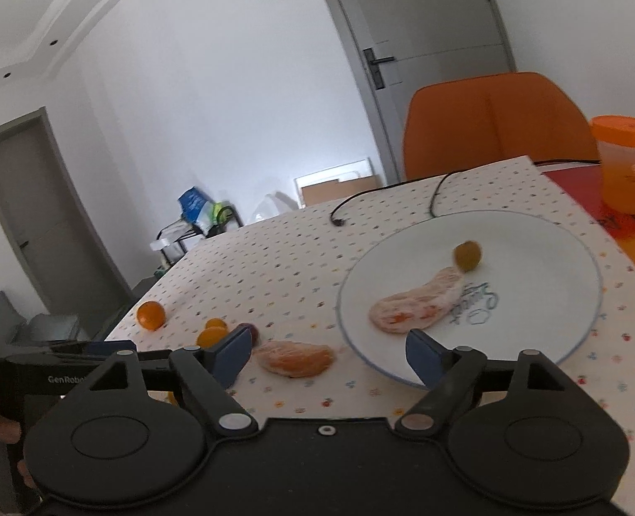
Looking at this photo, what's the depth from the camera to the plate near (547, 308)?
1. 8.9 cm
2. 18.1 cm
2. 18.1 cm
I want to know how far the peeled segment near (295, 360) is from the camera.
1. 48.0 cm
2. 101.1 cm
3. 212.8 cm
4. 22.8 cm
4. 22.8 cm
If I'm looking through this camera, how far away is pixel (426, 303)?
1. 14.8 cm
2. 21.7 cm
2. 21.7 cm
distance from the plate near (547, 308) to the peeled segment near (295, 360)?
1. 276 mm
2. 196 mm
2. 196 mm
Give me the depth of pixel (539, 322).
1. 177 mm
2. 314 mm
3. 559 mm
1. 177 mm
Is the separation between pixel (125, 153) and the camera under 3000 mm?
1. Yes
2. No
1. Yes
